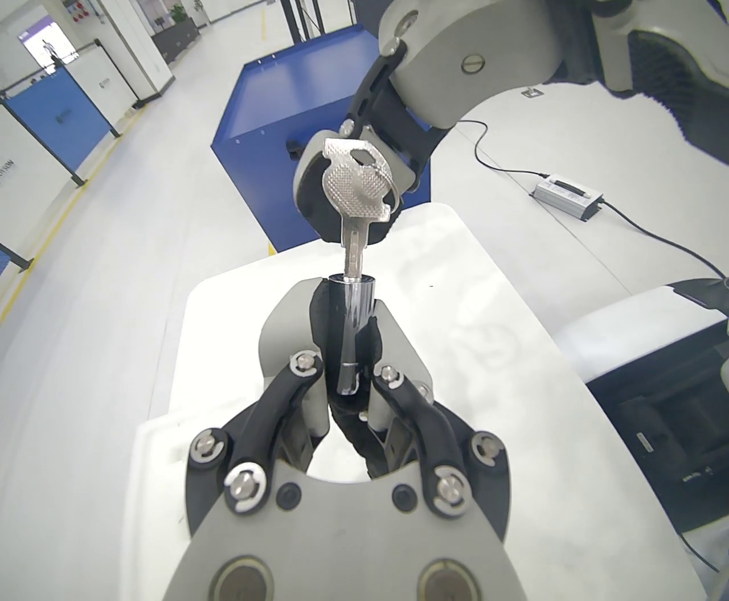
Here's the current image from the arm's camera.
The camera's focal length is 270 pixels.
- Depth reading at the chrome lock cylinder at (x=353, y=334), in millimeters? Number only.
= 116
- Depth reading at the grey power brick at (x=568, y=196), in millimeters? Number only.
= 1195
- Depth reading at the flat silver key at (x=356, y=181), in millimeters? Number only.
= 101
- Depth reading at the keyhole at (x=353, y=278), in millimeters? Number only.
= 114
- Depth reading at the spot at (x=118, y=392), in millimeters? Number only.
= 1269
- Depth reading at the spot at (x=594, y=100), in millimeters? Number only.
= 1697
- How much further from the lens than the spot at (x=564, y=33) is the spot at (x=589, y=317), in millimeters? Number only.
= 576
